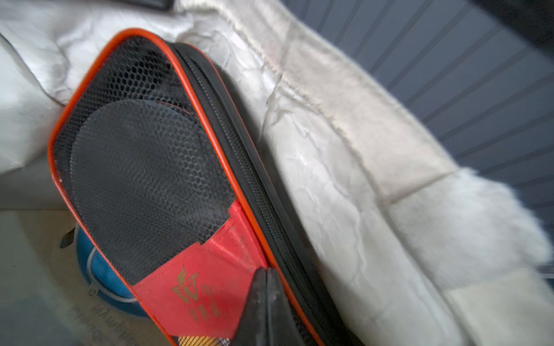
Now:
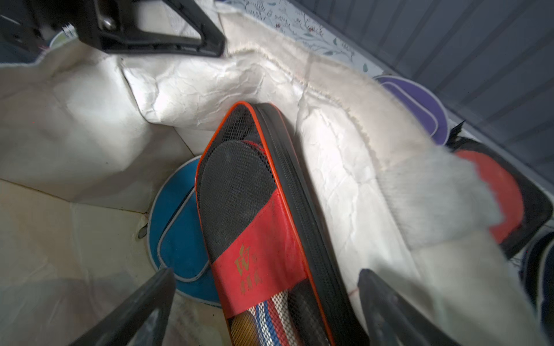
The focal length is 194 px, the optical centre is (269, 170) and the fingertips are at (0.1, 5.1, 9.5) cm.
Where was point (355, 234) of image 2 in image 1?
[366, 267]
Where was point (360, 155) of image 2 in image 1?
[354, 176]
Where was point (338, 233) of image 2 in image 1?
[344, 264]
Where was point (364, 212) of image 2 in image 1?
[372, 243]
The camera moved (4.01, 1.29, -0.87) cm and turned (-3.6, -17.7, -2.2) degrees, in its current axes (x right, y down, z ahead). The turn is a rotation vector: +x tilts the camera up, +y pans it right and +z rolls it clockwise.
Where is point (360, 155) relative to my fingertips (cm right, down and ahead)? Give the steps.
In image 1: (354, 176)
Lens distortion: small
Without the rotation = (354, 176) rotated by (3.6, 17.7, 2.2) degrees = (440, 169)
Disparity in x = 440 - 360 = 80 px
Pixels from centre = 440 - 269 = 171 px
Depth = (focal length * move right - pixels from centre * move ahead) / disparity = (194 * 4.01 - 171 * (-0.87)) / 80 = (777.94 - (-148.77)) / 80 = 926.71 / 80 = 11.6 cm
Right of the camera = (x - centre x) * depth / focal length = (360 - 269) * 11.6 / 194 = 5.4 cm
Down from the camera = (y - centre y) * depth / focal length = (155 - 170) * 11.6 / 194 = -0.9 cm
From the fingertips = (right, down, depth) - fingertips = (5.4, -0.9, 11.6) - (0.1, 5.1, 9.5) = (5.3, -6.0, 2.1) cm
Between the fingers? no
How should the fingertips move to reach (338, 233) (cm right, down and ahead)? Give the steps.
In image 1: (344, 264)
Lens distortion: small
Without the rotation = (344, 264) rotated by (3.6, 17.7, 2.2) degrees = (417, 270)
Disparity in x = 417 - 338 = 79 px
Pixels from centre = 417 - 269 = 148 px
Depth = (focal length * move right - pixels from centre * move ahead) / disparity = (194 * 4.01 - 148 * (-0.87)) / 79 = (777.94 - (-128.76)) / 79 = 906.7 / 79 = 11.5 cm
Right of the camera: about 4.1 cm
Down from the camera: about 3.5 cm
From the fingertips = (right, down, depth) - fingertips = (4.1, 3.5, 11.5) - (0.1, 5.1, 9.5) = (4.0, -1.6, 2.0) cm
Between the fingers? no
